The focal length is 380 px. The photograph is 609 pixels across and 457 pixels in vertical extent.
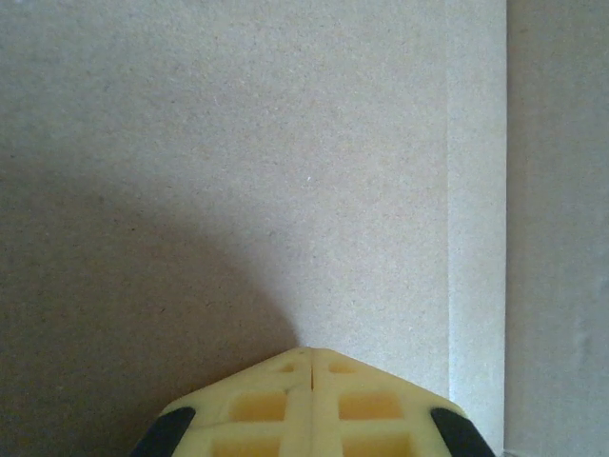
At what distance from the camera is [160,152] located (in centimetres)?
7.4

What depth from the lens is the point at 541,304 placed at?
0.18 m

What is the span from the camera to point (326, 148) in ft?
0.34

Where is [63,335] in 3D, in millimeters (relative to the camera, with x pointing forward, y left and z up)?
(65, 41, -18)

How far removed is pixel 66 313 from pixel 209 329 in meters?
0.03

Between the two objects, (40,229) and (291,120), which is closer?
(40,229)

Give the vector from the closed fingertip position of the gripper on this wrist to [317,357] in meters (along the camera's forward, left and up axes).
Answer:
(-0.009, -0.002, 0.006)

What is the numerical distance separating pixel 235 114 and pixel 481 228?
127mm

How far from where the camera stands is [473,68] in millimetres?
155

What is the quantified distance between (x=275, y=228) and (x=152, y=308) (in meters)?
0.03

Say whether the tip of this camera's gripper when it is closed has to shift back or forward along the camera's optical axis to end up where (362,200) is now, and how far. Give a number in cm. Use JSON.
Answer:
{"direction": "forward", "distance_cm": 2.0}

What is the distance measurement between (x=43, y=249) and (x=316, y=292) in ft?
0.21

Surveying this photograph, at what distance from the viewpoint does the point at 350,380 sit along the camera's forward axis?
0.07 meters

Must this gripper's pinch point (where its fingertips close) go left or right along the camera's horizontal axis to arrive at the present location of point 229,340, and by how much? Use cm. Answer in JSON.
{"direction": "left", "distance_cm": 1.8}

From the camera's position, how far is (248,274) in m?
0.09

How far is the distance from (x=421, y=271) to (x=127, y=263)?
0.328 ft

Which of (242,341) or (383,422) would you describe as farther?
(242,341)

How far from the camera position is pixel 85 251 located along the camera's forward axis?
0.218 feet

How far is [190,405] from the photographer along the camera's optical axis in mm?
66

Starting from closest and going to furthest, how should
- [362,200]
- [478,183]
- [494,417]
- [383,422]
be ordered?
[383,422]
[362,200]
[478,183]
[494,417]

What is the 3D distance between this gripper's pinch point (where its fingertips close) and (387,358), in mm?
43

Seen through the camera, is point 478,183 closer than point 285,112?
No

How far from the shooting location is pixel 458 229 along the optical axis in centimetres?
15.2

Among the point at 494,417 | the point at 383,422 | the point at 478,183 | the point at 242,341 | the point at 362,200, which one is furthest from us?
the point at 494,417

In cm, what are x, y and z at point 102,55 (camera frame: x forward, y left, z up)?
(6.7, 3.6, 3.1)

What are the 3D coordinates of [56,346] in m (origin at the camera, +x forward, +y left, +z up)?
(0.064, 0.042, -0.020)
